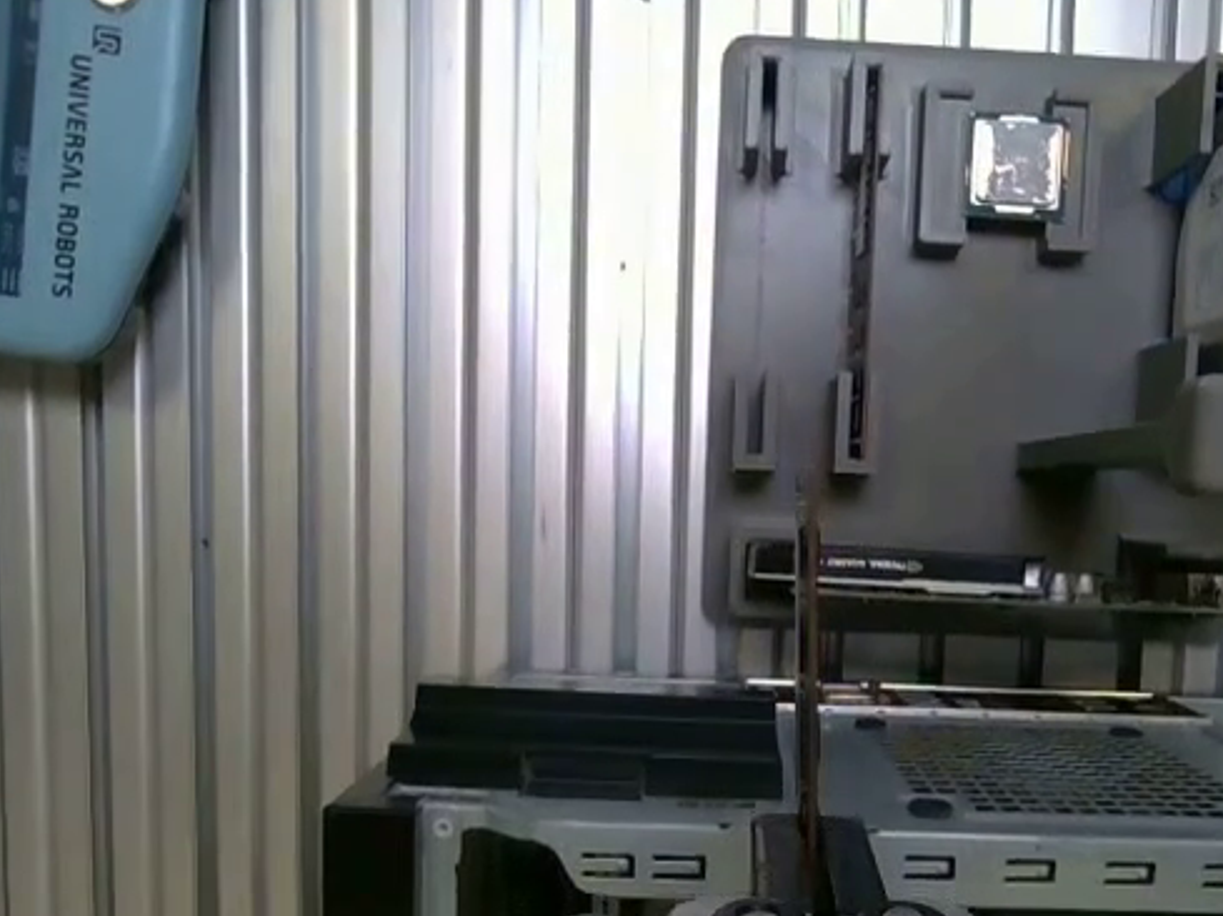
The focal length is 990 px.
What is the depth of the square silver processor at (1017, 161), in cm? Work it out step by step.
True size ~ 3.5 cm
Edge pixels: (1017, 116), (1017, 216)
Size in the image = 216 - 116 = 100 px
Distance = focal length * true size / size in the image = 990 * 3.5 / 100 = 34.6 cm
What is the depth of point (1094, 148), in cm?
35.2
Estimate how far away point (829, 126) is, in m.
0.355
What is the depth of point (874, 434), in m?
0.345
